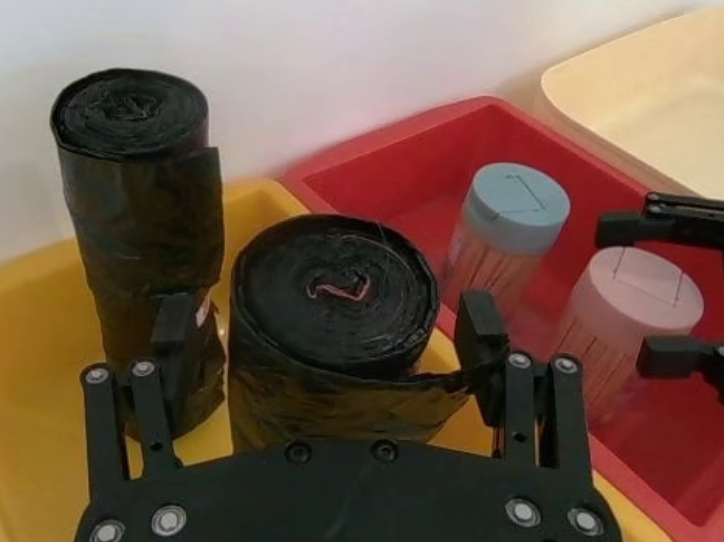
closest to cam between pixel 558,291 and pixel 622,327?
Answer: pixel 622,327
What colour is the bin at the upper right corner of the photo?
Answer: Cream or pale beige
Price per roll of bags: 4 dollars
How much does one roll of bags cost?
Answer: 4 dollars
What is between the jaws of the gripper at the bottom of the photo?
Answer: A thick roll of black plastic bags is between its jaws.
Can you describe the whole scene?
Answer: A black gripper is positioned around one of two black plastic rolls in a yellow bin. Beside it, a red bin holds two clear containers of thin sticks, one with a light blue lid and one with a pale pink lid. A cream-coloured bin sits at the upper right, and there is a plain pale wall behind.
If you measured straight from pixel 241,155 to the pink tub @ 636,301 with a ruler, what would you get (centimetres)? Just the number.
Answer: 19.1
Which is closest to the camera between pixel 158,68 and pixel 515,138?
Answer: pixel 158,68
